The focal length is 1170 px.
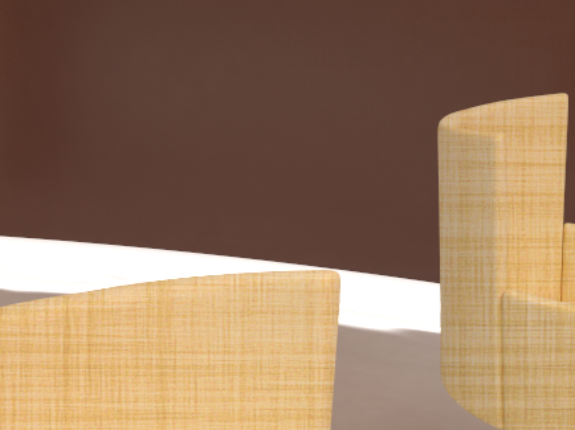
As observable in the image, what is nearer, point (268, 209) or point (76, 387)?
point (76, 387)

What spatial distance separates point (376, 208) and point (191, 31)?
96 cm

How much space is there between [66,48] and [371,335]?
1.56 m

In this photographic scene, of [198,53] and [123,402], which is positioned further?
[198,53]

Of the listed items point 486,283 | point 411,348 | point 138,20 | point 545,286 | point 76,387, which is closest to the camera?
point 76,387

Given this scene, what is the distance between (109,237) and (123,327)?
10.4 ft

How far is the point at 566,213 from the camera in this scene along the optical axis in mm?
4207

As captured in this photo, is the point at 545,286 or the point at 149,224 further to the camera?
the point at 149,224

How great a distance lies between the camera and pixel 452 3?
4141 mm

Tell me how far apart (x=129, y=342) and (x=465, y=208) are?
50.1 inches

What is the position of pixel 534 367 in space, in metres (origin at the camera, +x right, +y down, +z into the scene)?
(0.53, 0.32, 2.54)

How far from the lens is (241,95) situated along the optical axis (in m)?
4.38

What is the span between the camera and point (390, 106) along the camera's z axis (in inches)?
169

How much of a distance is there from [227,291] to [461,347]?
1320 mm

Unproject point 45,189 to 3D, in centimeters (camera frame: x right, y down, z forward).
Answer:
(-93, -10, 455)

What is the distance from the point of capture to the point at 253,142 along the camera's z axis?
4424mm

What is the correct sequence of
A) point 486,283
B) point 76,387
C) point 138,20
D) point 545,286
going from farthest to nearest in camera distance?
point 138,20 → point 545,286 → point 486,283 → point 76,387

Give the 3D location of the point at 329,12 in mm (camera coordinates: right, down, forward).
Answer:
(153, -740, 4249)

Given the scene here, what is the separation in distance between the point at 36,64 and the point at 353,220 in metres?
1.33

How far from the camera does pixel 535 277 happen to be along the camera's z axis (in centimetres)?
311

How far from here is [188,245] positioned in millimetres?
4565

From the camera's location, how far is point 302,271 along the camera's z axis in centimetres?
149

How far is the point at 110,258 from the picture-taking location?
472 cm
